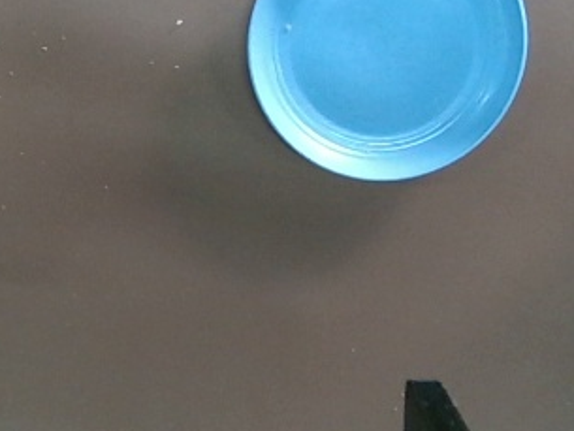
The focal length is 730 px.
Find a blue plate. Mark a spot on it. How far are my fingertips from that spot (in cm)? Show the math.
Where the fingertips would meet: pixel (192, 396), depth ≈ 16.4 cm
Blue plate: pixel (388, 29), depth ≈ 53.6 cm
Forward = object depth − fingertip depth = 53.6 − 16.4 = 37.2 cm
Right of the fingertips ≈ 12.1 cm
Down from the fingertips ≈ -13.0 cm
Distance = √(forward² + right² + down²) = √(37.2² + 12.1² + (-13.0)²) = 41.2 cm
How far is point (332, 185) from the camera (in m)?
0.574
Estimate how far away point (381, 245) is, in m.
0.586
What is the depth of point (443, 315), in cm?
60.1
